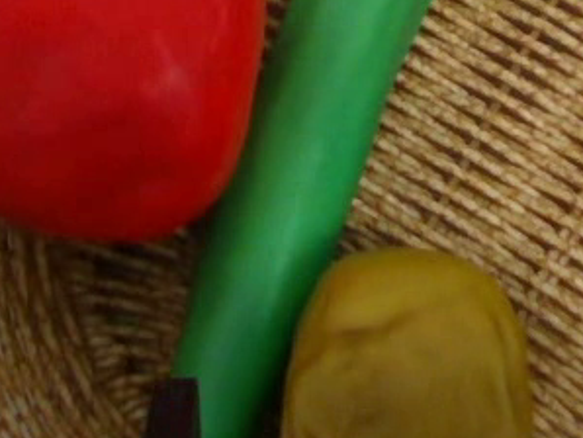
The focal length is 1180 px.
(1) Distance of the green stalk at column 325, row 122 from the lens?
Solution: ~25.3 cm
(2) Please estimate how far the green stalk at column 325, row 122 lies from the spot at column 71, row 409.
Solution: ~8.3 cm
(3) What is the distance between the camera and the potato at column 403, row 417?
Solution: ~20.9 cm
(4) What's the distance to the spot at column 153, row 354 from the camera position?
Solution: ~26.3 cm
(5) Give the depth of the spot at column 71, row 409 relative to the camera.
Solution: ~25.3 cm
